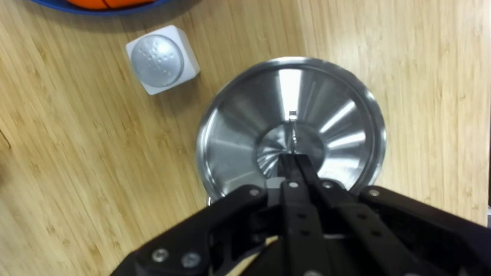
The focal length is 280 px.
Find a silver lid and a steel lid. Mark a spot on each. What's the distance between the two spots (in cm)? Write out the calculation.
Silver lid: at (157, 59), depth ≈ 16.7 cm
Steel lid: at (300, 89), depth ≈ 16.8 cm
Offset in the image plane ≈ 8.7 cm
Depth offset = 16.8 - 16.7 = 0.1 cm
Distance = √(offset in the image plane² + depth offset²) = √(8.7² + 0.1²) = 8.7 cm
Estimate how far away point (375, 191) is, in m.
0.12
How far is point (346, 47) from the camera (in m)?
0.23
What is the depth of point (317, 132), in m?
0.17
